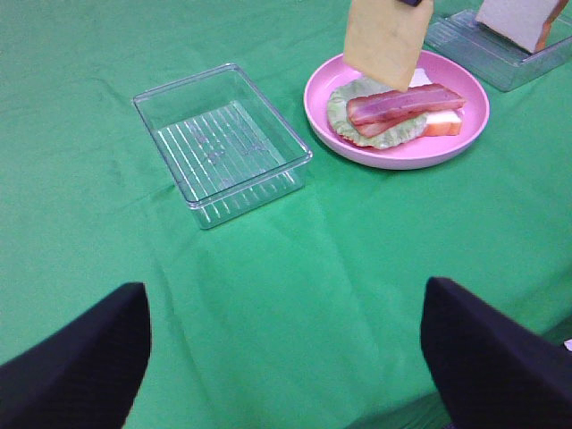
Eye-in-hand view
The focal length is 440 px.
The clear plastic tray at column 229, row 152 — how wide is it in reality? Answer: 5.4 inches
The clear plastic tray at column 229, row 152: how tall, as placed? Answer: 1.9 inches
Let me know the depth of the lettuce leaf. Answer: 19.2 inches
